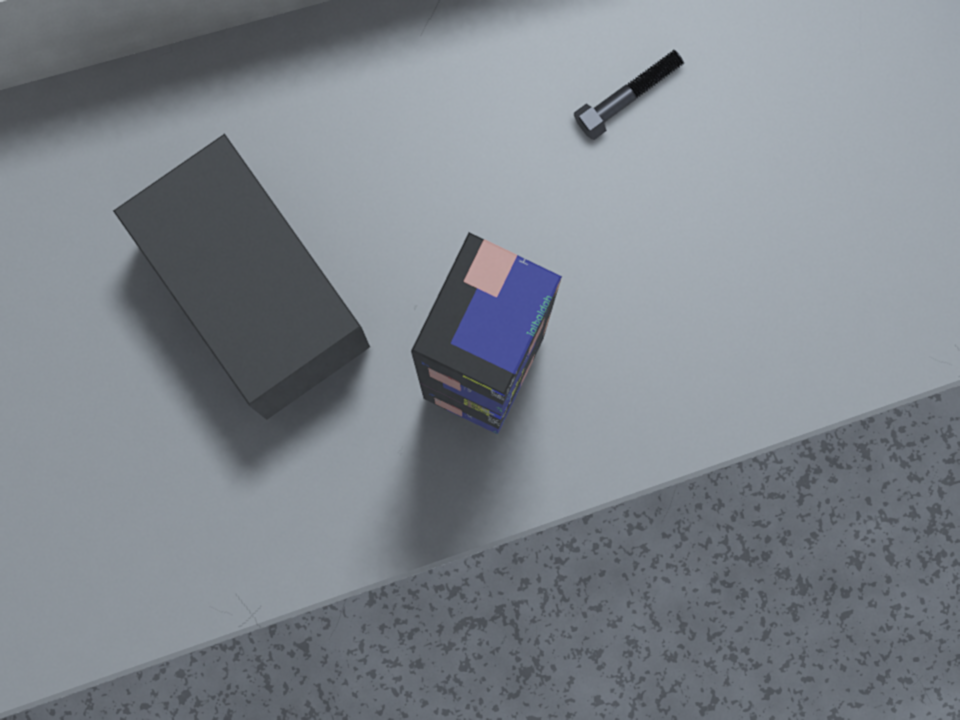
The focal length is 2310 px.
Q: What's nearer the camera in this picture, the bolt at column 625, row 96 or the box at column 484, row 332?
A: Pretty sure it's the box.
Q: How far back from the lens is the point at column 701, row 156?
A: It's roughly 0.956 meters from the lens.
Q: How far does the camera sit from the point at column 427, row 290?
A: Approximately 0.950 meters.
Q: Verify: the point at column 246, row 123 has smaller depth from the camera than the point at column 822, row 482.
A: Yes
